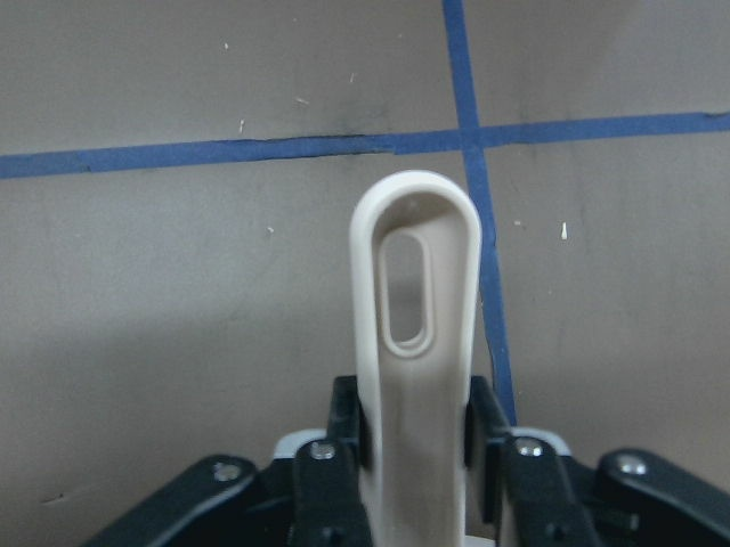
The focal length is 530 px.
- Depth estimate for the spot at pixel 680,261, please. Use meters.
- That's 0.257 m.
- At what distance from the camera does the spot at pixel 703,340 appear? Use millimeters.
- The spot at pixel 703,340 sits about 256 mm away.
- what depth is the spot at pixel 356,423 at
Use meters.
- That's 0.127 m.
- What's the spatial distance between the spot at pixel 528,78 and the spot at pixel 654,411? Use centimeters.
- Roughly 16.9 cm in a straight line.
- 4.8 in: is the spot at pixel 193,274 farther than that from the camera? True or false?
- true
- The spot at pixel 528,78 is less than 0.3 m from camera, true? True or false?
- true
